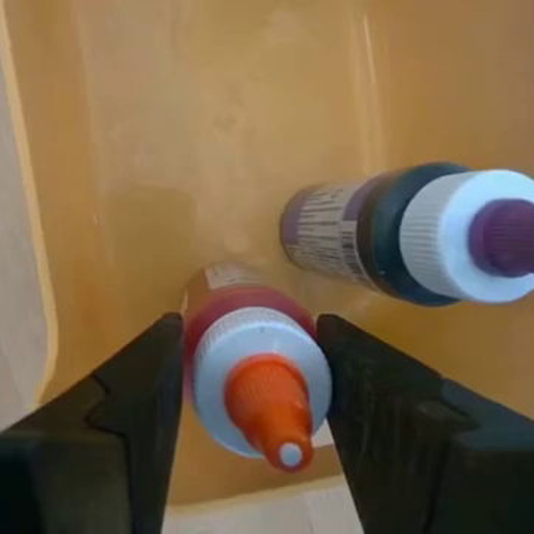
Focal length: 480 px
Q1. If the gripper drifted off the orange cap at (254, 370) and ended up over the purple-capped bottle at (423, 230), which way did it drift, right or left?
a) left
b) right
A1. b

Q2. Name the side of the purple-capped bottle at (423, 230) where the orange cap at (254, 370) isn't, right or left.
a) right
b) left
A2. a

